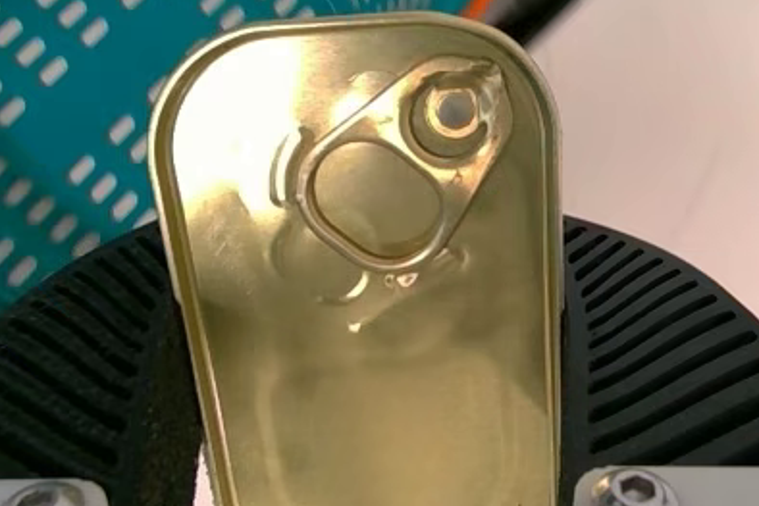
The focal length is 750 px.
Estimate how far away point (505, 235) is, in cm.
10.2
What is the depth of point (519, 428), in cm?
10.8
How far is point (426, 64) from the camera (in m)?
0.097
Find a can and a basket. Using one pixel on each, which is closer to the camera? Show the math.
Can: pixel (401, 478), depth ≈ 11.0 cm
Basket: pixel (35, 14), depth ≈ 49.2 cm
Compare the depths: 11.0 < 49.2
Closer: can
